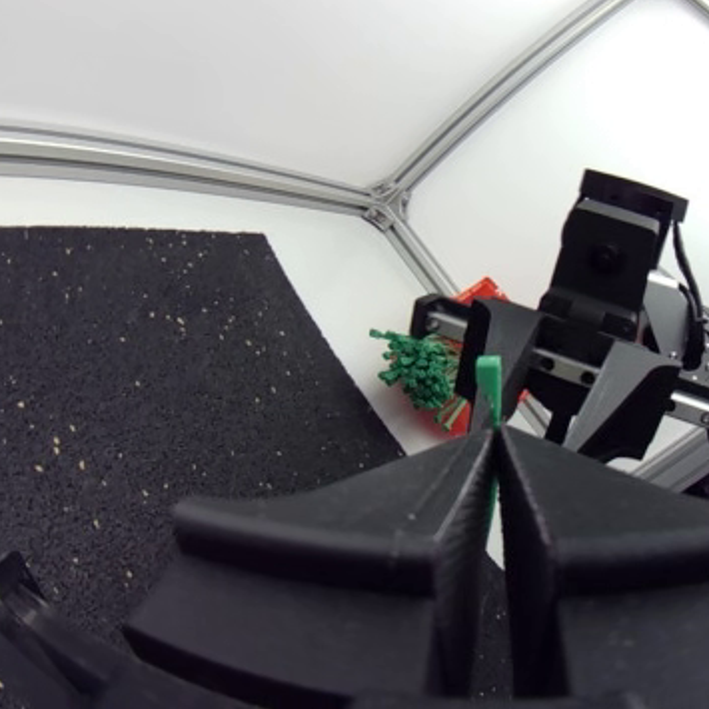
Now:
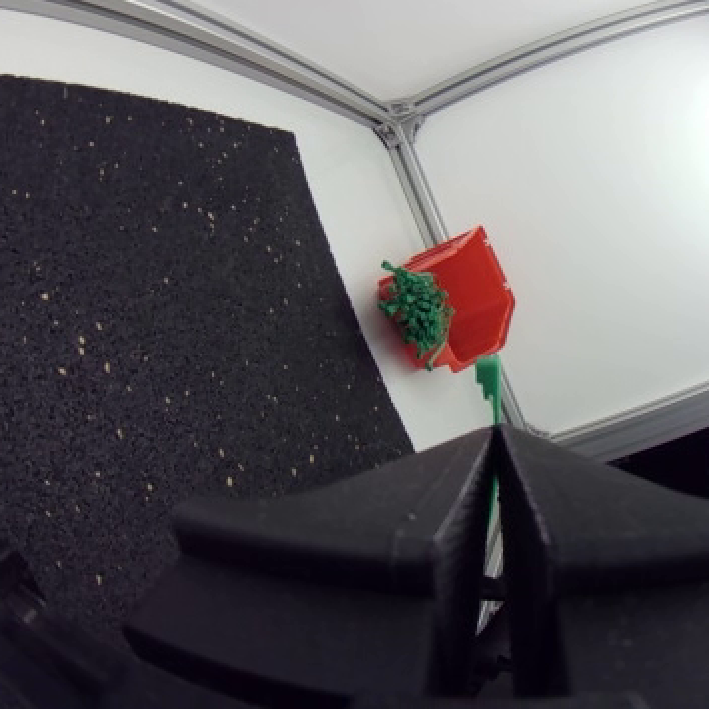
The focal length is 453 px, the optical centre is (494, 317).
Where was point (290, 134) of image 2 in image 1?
[260, 236]
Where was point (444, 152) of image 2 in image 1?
[437, 220]
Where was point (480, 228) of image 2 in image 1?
[486, 280]
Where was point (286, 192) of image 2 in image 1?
[264, 289]
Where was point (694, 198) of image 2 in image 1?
[694, 179]
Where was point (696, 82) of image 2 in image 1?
[653, 64]
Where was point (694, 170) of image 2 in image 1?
[684, 151]
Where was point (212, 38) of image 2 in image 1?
[160, 165]
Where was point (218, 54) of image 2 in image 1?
[172, 178]
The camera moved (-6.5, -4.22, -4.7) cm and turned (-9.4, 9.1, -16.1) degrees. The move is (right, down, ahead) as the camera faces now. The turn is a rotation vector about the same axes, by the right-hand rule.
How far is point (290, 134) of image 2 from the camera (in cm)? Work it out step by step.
In image 1: (260, 236)
Lens distortion: too large to triangulate
Depth ≈ 46.0 cm
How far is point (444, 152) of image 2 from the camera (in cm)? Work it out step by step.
In image 1: (437, 220)
Lens distortion: too large to triangulate
Depth ≈ 82.4 cm
